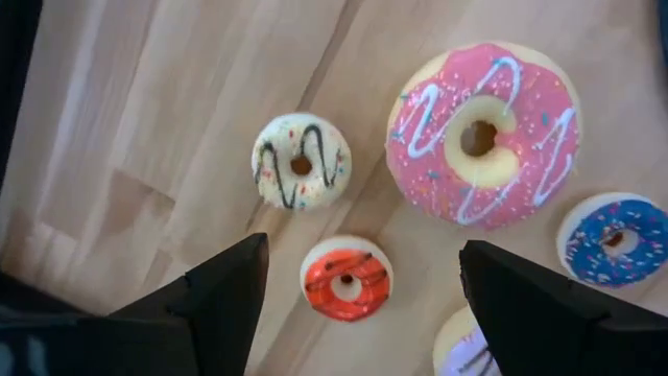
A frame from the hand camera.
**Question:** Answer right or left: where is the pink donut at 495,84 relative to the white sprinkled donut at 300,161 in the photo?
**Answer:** right

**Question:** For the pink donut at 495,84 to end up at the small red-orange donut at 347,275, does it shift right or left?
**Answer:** left

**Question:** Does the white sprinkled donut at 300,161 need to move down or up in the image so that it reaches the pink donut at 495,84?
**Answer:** up

